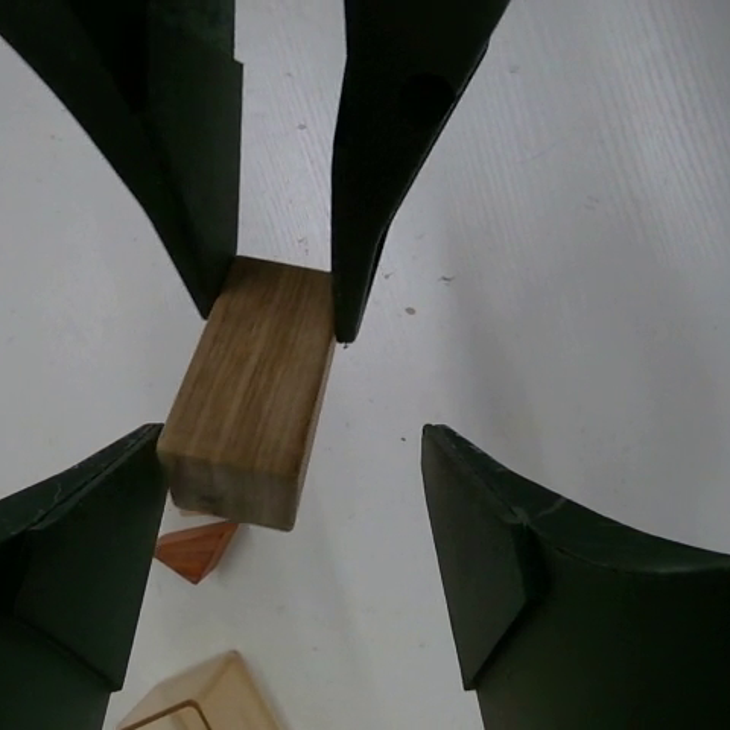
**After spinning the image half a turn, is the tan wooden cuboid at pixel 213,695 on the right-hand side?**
Yes

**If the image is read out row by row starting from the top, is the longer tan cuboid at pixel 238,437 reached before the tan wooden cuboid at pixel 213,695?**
Yes

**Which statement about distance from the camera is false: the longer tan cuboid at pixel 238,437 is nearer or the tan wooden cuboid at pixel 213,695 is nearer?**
The tan wooden cuboid is nearer

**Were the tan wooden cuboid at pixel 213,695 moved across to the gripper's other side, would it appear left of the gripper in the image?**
No

